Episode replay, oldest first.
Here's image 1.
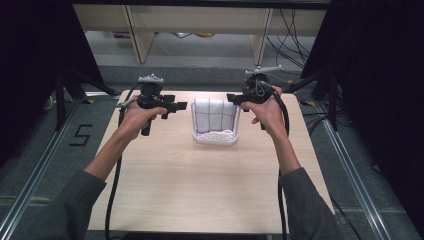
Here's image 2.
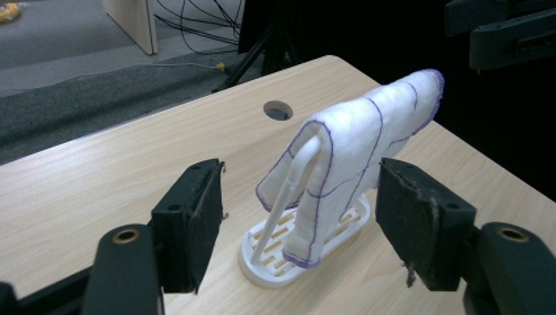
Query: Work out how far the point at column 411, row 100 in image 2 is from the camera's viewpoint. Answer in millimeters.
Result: 191 mm
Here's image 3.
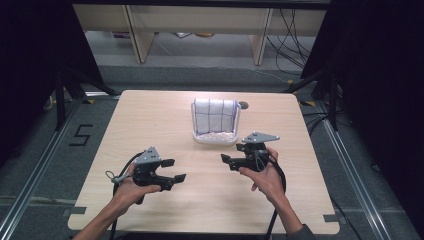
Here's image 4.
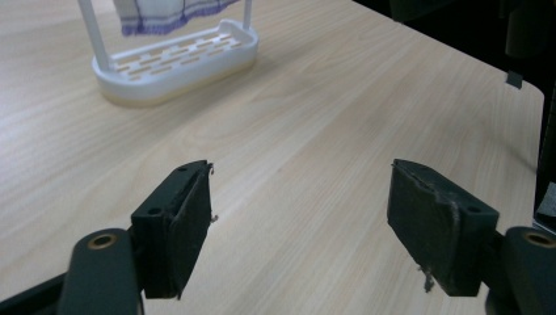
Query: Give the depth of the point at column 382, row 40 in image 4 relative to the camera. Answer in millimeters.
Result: 423 mm
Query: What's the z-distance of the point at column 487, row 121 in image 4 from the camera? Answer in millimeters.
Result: 330 mm
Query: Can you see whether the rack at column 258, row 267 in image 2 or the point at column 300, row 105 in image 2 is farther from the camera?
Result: the point at column 300, row 105 in image 2
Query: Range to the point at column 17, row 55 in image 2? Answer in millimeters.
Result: 1316 mm
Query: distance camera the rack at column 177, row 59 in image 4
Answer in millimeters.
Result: 276 mm
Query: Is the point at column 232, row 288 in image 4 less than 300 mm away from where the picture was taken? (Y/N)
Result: Y
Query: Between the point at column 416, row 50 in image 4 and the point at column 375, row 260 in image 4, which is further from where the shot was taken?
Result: the point at column 416, row 50 in image 4
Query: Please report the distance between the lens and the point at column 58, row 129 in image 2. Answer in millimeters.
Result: 1097 mm
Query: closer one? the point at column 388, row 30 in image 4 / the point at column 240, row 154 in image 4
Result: the point at column 240, row 154 in image 4
